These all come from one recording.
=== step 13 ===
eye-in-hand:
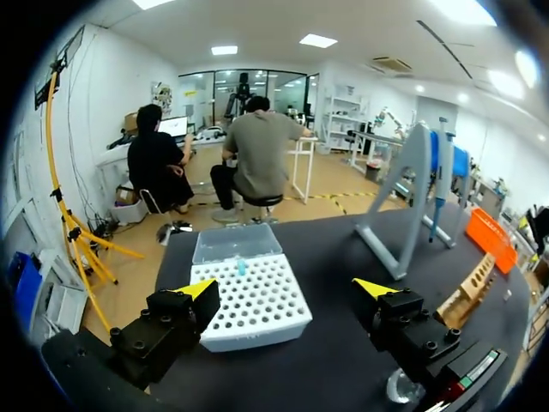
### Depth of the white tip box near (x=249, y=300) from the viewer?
181 mm

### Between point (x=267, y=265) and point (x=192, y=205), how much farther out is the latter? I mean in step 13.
1677 mm

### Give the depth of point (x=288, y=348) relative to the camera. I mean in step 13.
189 mm

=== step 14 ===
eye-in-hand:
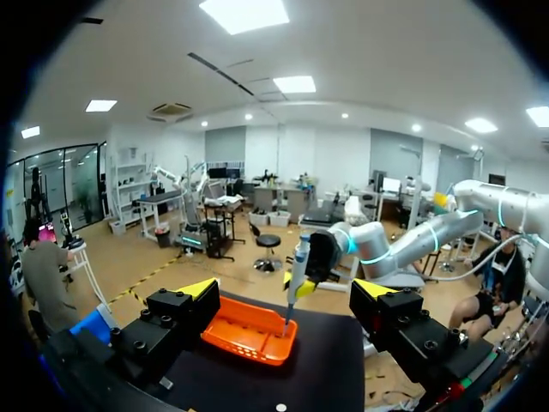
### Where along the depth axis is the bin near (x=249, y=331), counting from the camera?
502 mm

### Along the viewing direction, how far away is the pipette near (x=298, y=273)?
318 mm

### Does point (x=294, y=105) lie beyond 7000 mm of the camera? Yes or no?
no

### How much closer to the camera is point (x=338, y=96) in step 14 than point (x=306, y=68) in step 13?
1571 mm

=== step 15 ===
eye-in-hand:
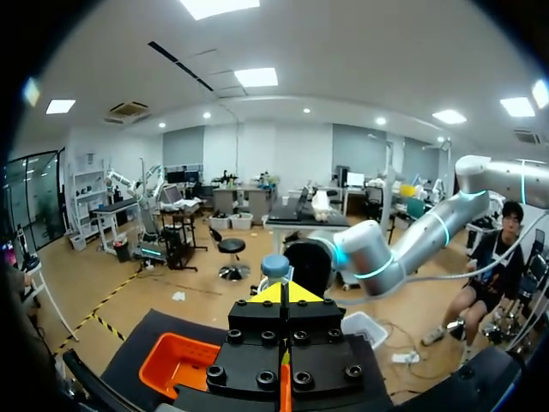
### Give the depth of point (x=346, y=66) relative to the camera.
1688 mm

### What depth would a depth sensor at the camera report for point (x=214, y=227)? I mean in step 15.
3369 mm

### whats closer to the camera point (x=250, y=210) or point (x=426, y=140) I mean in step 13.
point (x=426, y=140)

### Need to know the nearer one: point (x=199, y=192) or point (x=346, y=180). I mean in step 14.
point (x=199, y=192)

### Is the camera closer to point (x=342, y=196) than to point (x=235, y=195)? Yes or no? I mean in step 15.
no

